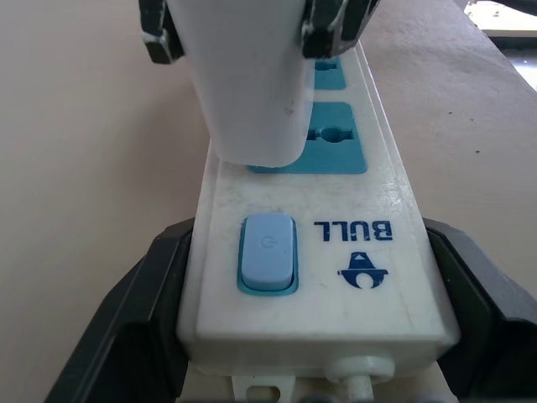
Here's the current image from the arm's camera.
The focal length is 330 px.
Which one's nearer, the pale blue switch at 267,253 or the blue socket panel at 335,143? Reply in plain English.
For the pale blue switch at 267,253 versus the blue socket panel at 335,143, closer to the camera is the pale blue switch.
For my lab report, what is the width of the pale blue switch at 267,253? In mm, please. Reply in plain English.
The estimated width of the pale blue switch at 267,253 is 11 millimeters.
